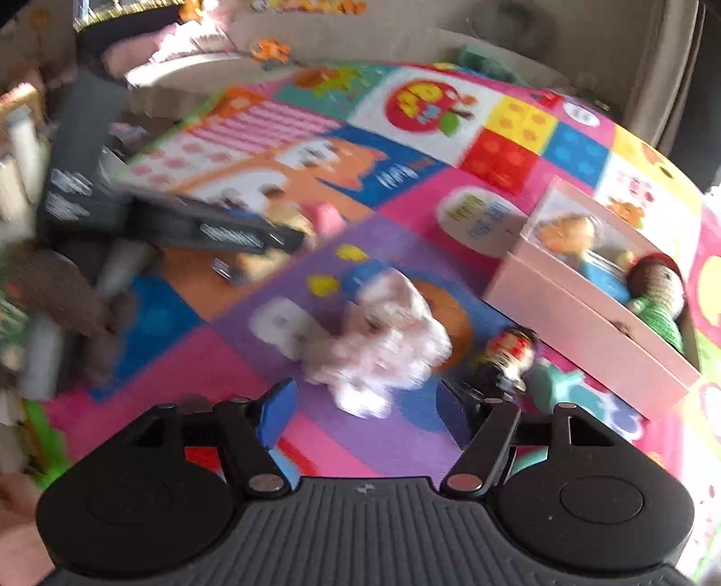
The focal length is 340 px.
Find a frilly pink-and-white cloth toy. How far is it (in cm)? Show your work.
Pixel: (391, 342)
Edge pixels: (333, 397), (425, 301)
Apparent size = sqrt((425 - 333)**2 + (397 - 301)**2) = 133 px
Actual size ~ 7.2 cm
Distance = focal length * actual size / apparent size = 340 * 7.2 / 133 = 18.4 cm
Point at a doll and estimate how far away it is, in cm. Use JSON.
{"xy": [654, 281], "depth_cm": 21.9}
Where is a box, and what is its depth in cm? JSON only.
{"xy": [539, 287], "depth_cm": 21.9}
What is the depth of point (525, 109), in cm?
42.4
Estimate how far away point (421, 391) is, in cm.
19.9
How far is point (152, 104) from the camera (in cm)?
106.9
